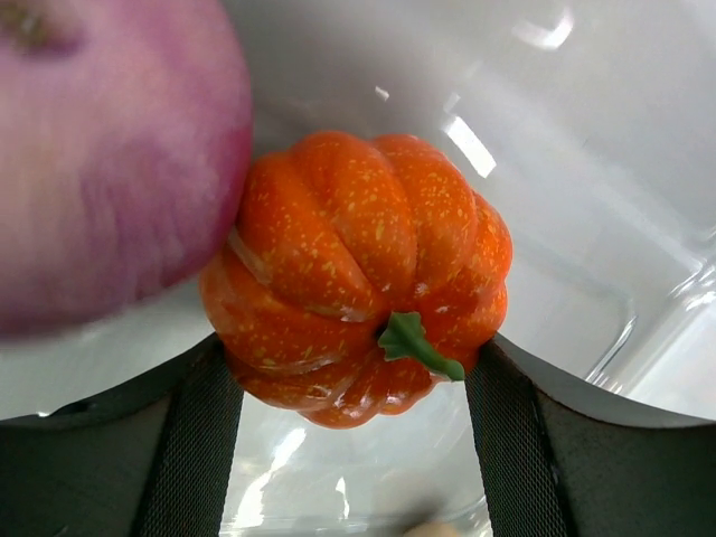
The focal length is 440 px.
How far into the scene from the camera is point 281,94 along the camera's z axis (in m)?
0.124

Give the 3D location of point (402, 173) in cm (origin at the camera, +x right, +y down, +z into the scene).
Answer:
(1.0, -2.1, 10.0)

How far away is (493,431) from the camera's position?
0.364 ft

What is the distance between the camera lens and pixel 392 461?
0.228 metres

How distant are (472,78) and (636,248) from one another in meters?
0.145

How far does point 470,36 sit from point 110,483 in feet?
0.479

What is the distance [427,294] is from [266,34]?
0.262ft

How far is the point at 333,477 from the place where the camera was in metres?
0.215

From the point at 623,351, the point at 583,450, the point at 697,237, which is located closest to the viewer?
the point at 583,450

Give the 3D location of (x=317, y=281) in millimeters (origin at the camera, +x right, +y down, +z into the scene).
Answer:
(-8, 3, 90)

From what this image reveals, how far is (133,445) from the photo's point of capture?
7.0 cm

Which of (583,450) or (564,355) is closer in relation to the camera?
(583,450)

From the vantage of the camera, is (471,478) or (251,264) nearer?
(251,264)

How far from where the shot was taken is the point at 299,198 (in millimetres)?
93

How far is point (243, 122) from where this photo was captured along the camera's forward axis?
3.20 inches

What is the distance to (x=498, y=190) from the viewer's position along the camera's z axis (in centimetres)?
17.2

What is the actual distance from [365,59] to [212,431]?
0.110 meters
